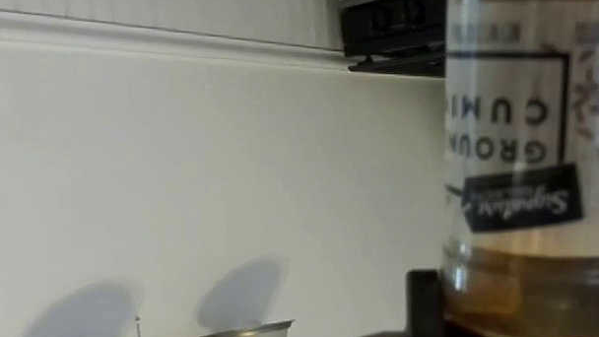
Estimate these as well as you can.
which is nearer, the surface at <403, 284> or the surface at <144, 306>
Answer: the surface at <144, 306>
How much distance separates the camera from the surface at <178, 62>?
Answer: approx. 1.54 meters
Please determine how far apart the surface at <90, 313> and the surface at <403, 284> are.
Answer: approx. 0.88 meters
the surface at <388, 93> further from lens than the surface at <90, 313>
Answer: yes
Between the surface at <60, 123> and the surface at <178, 62>, how far is it?
Answer: approx. 0.28 meters
